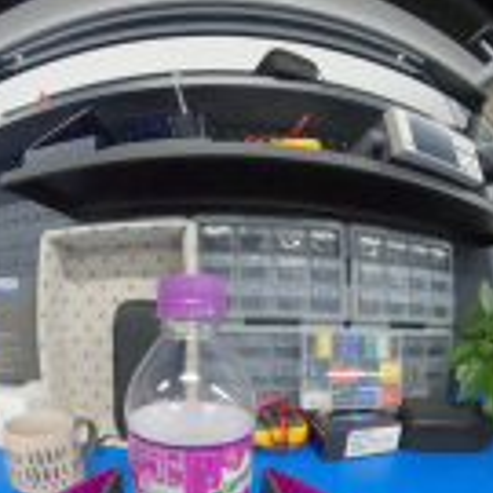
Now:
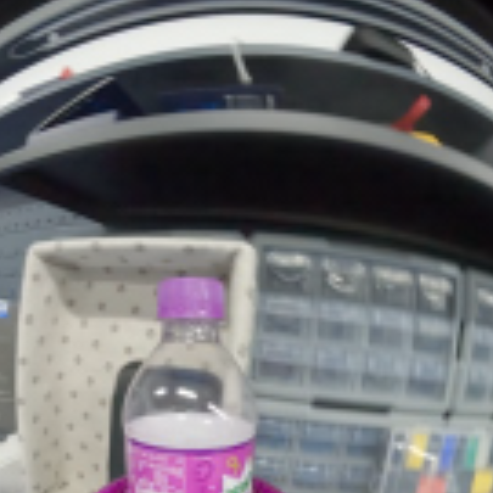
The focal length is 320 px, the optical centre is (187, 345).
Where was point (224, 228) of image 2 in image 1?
[172, 212]
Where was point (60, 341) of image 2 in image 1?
[63, 302]
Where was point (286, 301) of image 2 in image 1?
[218, 256]
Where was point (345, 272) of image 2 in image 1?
[256, 234]
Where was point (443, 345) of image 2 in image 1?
[333, 275]
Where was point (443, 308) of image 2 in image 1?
[331, 251]
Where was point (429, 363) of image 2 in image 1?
[324, 288]
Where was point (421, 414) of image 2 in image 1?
[326, 324]
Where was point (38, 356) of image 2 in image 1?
[51, 311]
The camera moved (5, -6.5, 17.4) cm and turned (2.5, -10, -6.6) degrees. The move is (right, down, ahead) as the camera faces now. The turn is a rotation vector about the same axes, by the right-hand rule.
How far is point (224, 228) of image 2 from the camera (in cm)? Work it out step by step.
Same point in image 1: (172, 212)
Lens distortion: too large to triangulate
Depth ≈ 52.0 cm
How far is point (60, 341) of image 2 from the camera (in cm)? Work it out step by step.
Same point in image 1: (63, 302)
Lens distortion: too large to triangulate
Depth ≈ 38.8 cm
